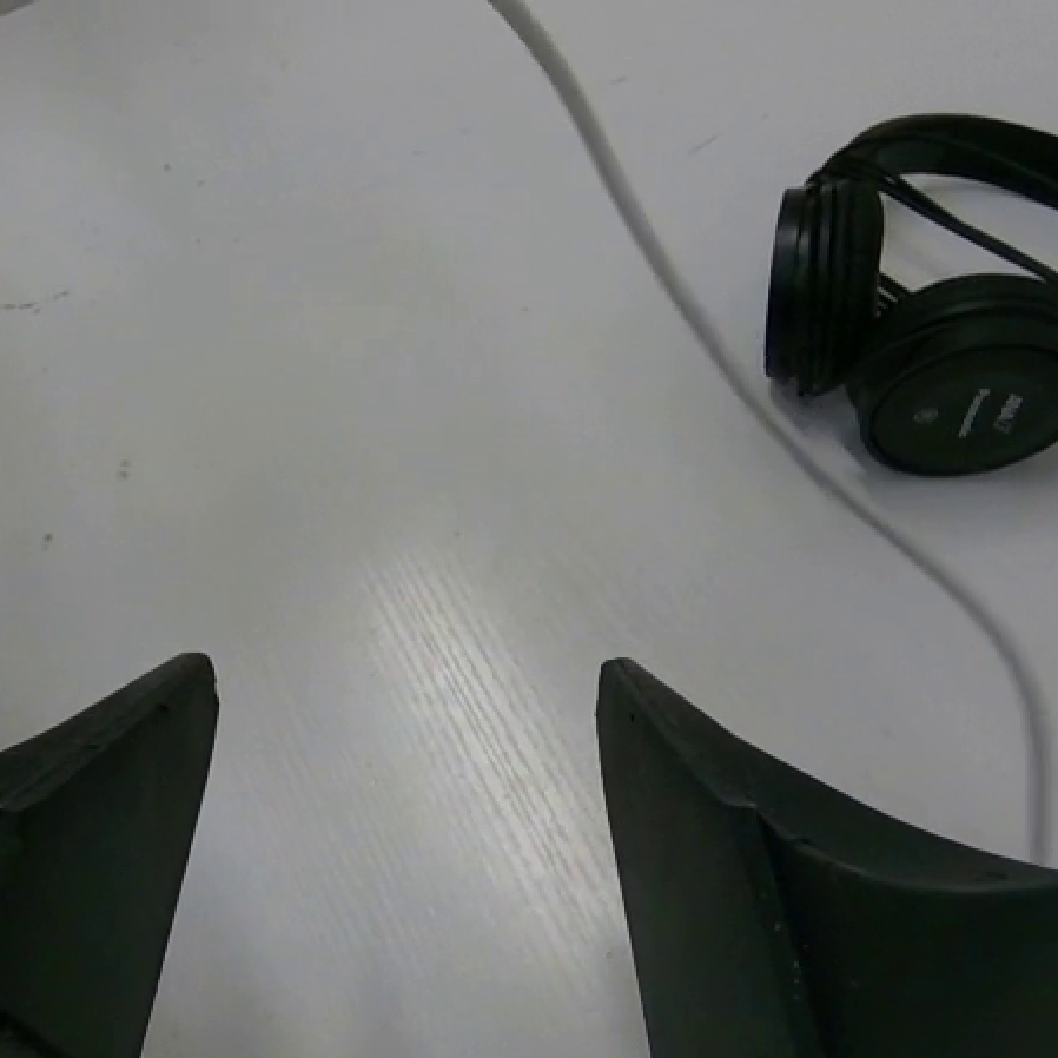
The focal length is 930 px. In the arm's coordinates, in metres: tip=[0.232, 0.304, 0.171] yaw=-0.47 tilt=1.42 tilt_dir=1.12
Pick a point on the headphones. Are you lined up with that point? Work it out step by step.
Headphones: at (969, 371)
Going straight down, the gripper lands at: (498, 885)
Gap right in the image ≈ 0.152 m
Gap up in the image ≈ 0.133 m
Image right, in the arm's axes = (cos(yaw), sin(yaw)) = (cos(-0.47), sin(-0.47)) = (0.892, -0.453)
Image up, in the arm's axes = (-sin(yaw), cos(yaw)) = (0.453, 0.892)
Move = gap right × image right + gap up × image up = 0.152 × (0.892, -0.453) + 0.133 × (0.453, 0.892) = (0.196, 0.050) m
New position = tip + move = (0.232, 0.304) + (0.196, 0.050) = (0.428, 0.354) m
Distance to move = √(0.196² + 0.050²) = 0.202 m
Lined up (within 0.02 m)? 0.202 ≥ 0.02, so no
